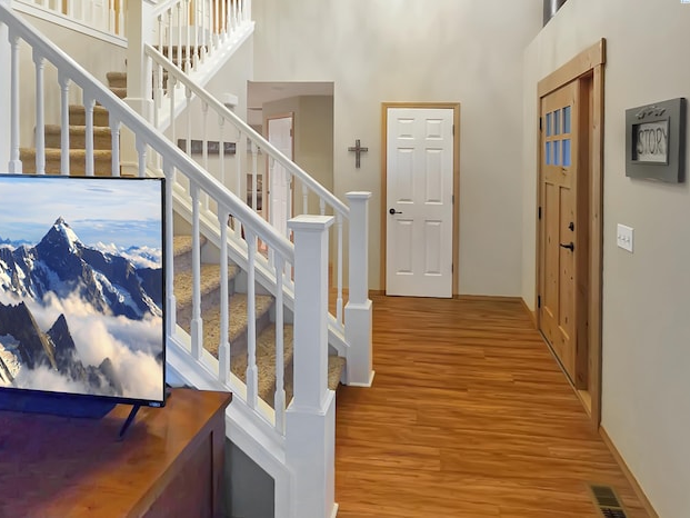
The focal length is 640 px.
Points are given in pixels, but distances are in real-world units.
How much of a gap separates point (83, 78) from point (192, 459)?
1400 mm

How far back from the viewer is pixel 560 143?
4.45 m

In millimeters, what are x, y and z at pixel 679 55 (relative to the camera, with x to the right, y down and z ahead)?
(1199, -731, 2285)

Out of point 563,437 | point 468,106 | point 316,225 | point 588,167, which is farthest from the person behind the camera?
point 468,106

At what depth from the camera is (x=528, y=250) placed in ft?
19.6

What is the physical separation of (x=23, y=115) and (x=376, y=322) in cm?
315

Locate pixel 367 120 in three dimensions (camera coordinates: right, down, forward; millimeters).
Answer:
(228, -1423, 6540)

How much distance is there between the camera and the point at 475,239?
21.3ft

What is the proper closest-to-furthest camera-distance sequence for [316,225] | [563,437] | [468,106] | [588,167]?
[316,225], [563,437], [588,167], [468,106]

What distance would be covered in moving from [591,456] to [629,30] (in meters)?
1.96

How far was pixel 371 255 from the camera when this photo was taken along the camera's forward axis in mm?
6658

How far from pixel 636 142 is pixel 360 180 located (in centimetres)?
405

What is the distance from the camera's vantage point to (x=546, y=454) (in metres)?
3.02

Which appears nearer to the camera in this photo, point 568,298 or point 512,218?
point 568,298

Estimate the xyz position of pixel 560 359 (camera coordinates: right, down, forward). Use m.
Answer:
(1.49, 0.69, 4.39)

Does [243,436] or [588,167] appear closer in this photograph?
[243,436]

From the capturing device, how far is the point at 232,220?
489cm

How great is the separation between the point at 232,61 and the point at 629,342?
4.45 m

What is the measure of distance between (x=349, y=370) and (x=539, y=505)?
156cm

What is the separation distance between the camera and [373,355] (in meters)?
4.56

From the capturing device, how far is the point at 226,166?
5515 mm

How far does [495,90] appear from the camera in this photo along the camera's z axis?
6.34m
